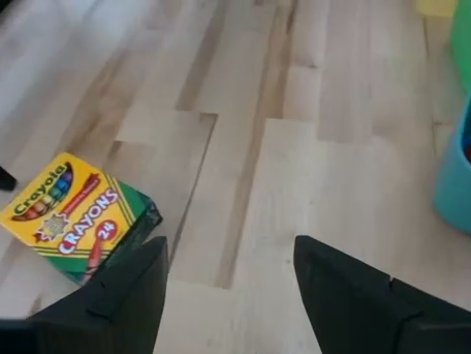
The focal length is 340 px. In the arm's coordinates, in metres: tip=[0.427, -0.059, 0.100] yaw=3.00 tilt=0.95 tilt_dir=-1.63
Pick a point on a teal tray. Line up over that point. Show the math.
Teal tray: pixel (466, 198)
Spot straight below the gripper: (241, 325)
Gap right in the picture ≈ 0.140 m
Gap up in the picture ≈ 0.063 m
Picture right, in the arm's axes = (cos(yaw), sin(yaw)) = (cos(3.00), sin(3.00)) = (-0.990, 0.141)
Picture up, in the arm's axes = (-sin(yaw), cos(yaw)) = (-0.141, -0.990)
Move = gap right × picture right + gap up × picture up = 0.140 × (-0.990, 0.141) + 0.063 × (-0.141, -0.990) = (-0.147, -0.043) m
New position = tip + move = (0.427, -0.059) + (-0.147, -0.043) = (0.280, -0.102) m
Distance to move = √((-0.147)² + (-0.043)²) = 0.153 m
Lined up already (within 0.02 m)? 0.153 ≥ 0.02, so no
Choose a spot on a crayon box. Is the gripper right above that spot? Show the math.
Crayon box: pixel (79, 215)
Spot straight below the gripper: (241, 325)
Gap right in the picture ≈ -0.108 m
Gap up in the picture ≈ 0.069 m
Picture right, in the arm's axes = (cos(yaw), sin(yaw)) = (cos(3.00), sin(3.00)) = (-0.990, 0.141)
Picture up, in the arm's axes = (-sin(yaw), cos(yaw)) = (-0.141, -0.990)
Move = gap right × picture right + gap up × picture up = -0.108 × (-0.990, 0.141) + 0.069 × (-0.141, -0.990) = (0.097, -0.084) m
New position = tip + move = (0.427, -0.059) + (0.097, -0.084) = (0.524, -0.143) m
Distance to move = √(0.097² + (-0.084)²) = 0.128 m
Lined up (within 0.02 m)? 0.128 ≥ 0.02, so no
